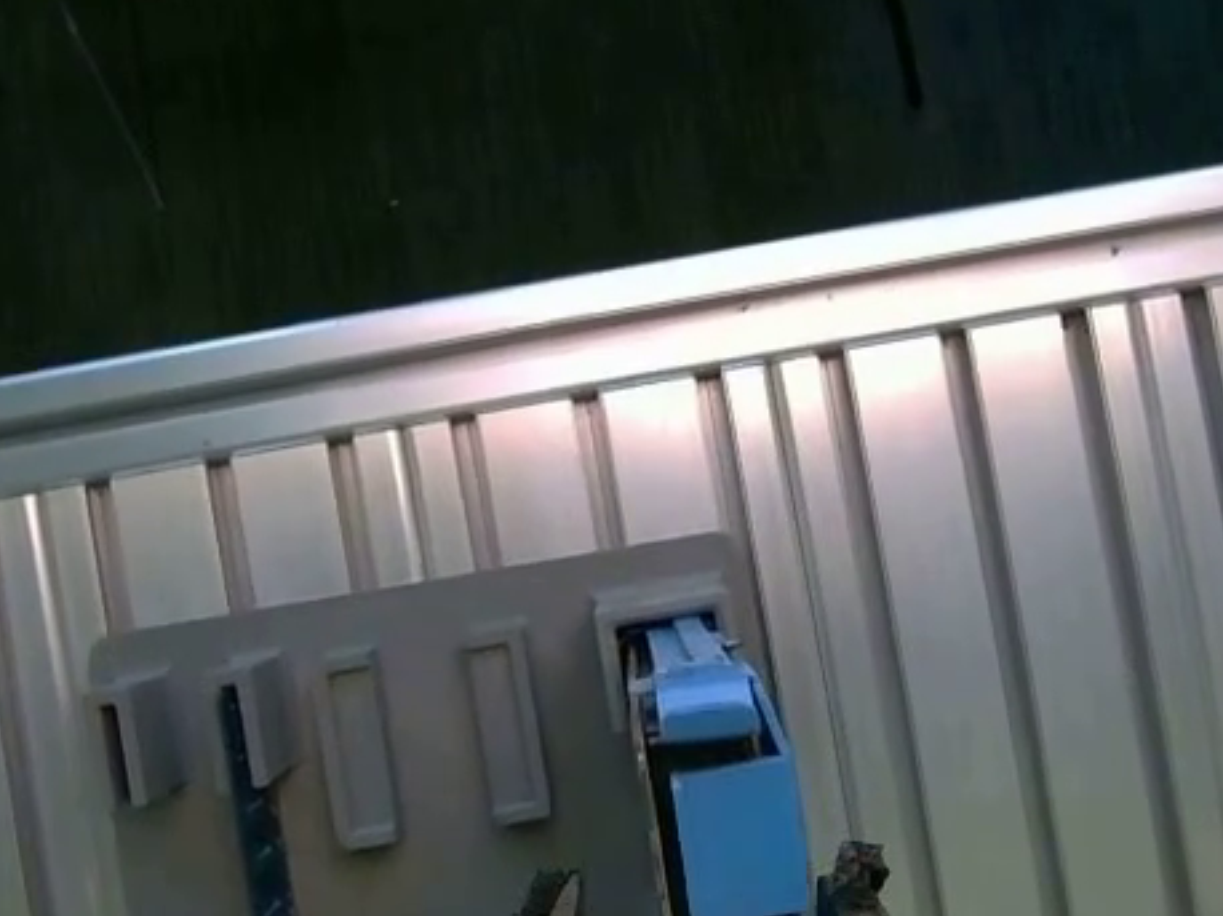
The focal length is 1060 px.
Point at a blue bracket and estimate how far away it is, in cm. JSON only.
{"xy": [722, 738], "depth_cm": 17.7}
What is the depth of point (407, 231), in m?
1.159
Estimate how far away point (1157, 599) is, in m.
0.335
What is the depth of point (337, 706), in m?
0.318
